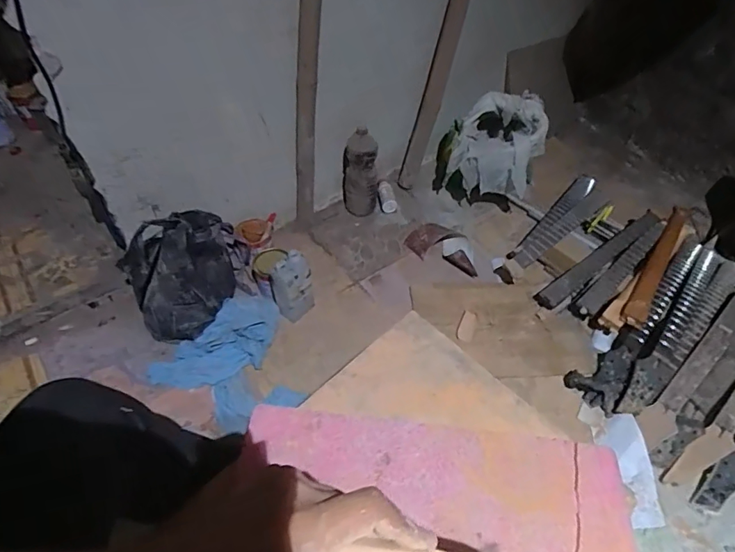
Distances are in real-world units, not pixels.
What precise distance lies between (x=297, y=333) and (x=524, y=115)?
3.266ft

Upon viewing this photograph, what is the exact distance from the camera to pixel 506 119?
59.30 inches

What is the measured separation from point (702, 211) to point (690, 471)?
114.6 centimetres

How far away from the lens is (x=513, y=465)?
659mm

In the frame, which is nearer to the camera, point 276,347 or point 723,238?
point 276,347

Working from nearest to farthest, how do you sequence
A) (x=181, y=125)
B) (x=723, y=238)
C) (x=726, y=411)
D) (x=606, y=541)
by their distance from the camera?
1. (x=606, y=541)
2. (x=726, y=411)
3. (x=181, y=125)
4. (x=723, y=238)

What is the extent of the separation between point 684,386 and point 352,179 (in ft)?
3.62

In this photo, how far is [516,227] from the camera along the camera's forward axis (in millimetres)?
1566

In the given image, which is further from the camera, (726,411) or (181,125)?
(181,125)

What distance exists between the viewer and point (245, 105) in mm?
1268

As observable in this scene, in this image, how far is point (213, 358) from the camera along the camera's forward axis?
1196mm

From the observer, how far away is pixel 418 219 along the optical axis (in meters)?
1.60

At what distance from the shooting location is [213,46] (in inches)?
42.32

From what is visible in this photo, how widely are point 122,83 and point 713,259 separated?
176.2 centimetres

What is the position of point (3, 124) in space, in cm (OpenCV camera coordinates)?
(-132.3, -55.4, 178.1)

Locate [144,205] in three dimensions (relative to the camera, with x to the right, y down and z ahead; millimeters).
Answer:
(-559, -179, 1213)

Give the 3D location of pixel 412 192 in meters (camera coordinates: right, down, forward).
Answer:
(0.170, -0.309, 1.704)

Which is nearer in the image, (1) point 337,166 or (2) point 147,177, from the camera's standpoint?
(2) point 147,177

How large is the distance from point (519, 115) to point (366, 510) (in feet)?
4.86

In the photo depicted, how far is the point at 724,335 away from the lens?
118.5cm

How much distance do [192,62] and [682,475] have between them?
147.5 cm

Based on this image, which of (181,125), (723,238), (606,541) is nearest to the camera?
(606,541)

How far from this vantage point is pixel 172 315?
1206 millimetres
